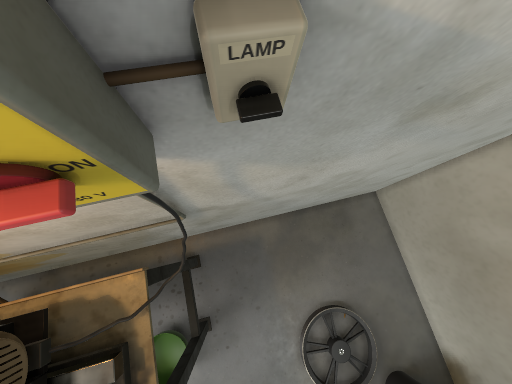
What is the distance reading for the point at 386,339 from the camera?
1292 mm

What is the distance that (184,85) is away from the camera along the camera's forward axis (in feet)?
0.615

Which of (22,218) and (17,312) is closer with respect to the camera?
(22,218)

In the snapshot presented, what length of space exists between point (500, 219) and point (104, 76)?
137.5 centimetres

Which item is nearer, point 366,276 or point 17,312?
point 17,312

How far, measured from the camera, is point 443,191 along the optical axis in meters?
1.064

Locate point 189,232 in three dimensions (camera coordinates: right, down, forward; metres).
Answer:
(-0.396, 0.241, 1.195)

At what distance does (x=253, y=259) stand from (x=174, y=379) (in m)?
0.745

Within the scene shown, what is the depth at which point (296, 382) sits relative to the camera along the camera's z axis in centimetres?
119.8

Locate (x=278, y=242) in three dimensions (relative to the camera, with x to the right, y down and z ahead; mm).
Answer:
(157, 353, 1405)

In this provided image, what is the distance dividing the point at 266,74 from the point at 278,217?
133.6cm

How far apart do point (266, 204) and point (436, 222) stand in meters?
1.004

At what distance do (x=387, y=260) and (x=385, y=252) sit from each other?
0.179 feet

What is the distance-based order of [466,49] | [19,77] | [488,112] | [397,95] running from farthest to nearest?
[488,112]
[397,95]
[466,49]
[19,77]

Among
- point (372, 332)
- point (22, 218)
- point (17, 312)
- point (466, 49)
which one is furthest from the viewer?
point (372, 332)

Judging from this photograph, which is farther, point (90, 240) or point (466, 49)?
point (90, 240)

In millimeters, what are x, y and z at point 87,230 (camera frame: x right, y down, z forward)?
(-495, 113, 590)

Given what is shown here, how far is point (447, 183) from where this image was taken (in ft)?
3.398

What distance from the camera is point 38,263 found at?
92.8 centimetres

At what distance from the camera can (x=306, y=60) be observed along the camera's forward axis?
195 millimetres

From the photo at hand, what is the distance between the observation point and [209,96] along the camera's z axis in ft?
0.682

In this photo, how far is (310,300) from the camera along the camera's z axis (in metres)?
1.322

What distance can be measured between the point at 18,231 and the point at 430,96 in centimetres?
86.3
